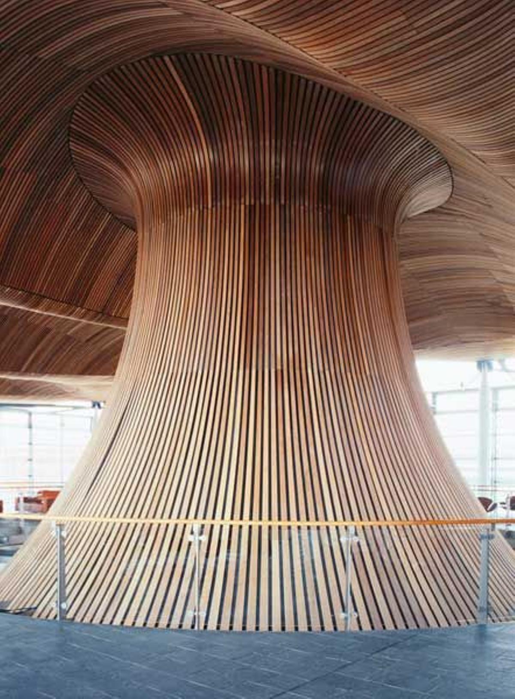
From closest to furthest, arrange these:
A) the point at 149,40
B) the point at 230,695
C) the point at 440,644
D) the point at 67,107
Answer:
the point at 230,695, the point at 440,644, the point at 149,40, the point at 67,107

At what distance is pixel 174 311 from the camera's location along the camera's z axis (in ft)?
24.0

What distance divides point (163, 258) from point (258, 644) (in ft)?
13.9

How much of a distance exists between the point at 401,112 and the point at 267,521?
3217 millimetres

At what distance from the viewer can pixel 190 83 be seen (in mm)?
6574

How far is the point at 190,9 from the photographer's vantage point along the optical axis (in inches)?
202

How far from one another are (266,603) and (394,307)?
3818 mm

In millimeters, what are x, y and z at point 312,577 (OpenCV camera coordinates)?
(400, 1658, 5320)

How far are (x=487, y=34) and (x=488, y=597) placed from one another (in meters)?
3.76

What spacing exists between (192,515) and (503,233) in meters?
6.28

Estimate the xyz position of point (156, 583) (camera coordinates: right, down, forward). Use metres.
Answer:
(-0.75, 1.73, 5.42)

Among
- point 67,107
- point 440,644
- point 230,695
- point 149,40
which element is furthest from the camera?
point 67,107

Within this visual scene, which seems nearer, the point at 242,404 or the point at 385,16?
the point at 385,16

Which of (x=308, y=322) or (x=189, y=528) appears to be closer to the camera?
(x=189, y=528)

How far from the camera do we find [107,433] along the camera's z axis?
7168mm

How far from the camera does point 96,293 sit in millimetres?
11555

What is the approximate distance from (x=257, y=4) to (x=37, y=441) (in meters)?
25.2

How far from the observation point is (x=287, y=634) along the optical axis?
193 inches

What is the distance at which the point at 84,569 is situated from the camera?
5.89 meters

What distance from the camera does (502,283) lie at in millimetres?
13195

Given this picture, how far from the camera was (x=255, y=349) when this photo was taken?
687 centimetres

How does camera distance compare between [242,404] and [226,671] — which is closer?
[226,671]

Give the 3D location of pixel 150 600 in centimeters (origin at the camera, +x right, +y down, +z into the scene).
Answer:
(-78, 183, 536)
